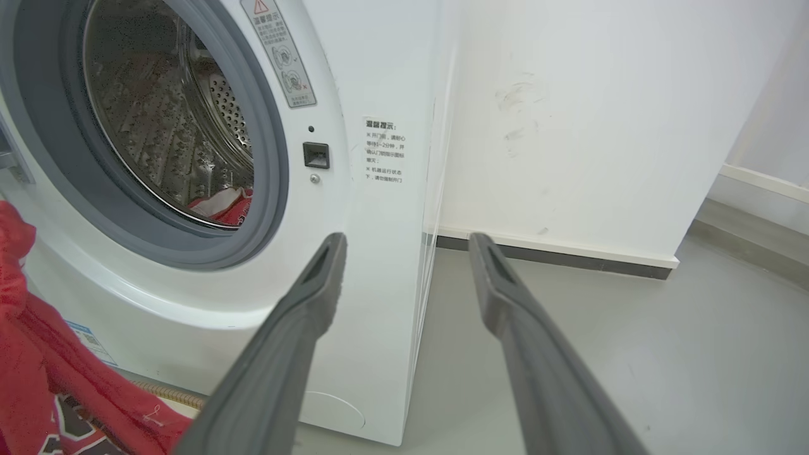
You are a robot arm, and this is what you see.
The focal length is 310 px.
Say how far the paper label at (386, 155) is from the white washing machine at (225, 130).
57.5cm.
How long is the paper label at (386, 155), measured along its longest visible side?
5.0cm.
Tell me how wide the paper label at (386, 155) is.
3.2cm.
